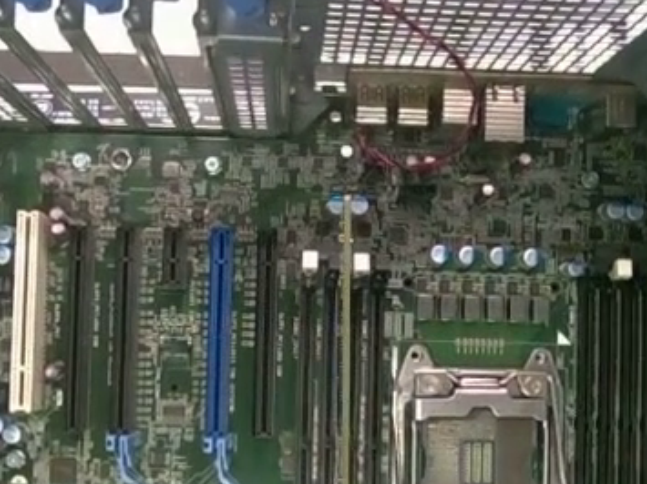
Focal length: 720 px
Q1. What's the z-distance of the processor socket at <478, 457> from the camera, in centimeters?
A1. 31.2 cm

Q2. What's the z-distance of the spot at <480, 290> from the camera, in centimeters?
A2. 32.4 cm

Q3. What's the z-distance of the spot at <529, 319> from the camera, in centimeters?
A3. 32.2 cm

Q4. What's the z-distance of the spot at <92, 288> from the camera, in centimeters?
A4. 31.3 cm

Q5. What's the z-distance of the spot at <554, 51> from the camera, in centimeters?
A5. 27.8 cm

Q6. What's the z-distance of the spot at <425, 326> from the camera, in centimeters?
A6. 32.0 cm

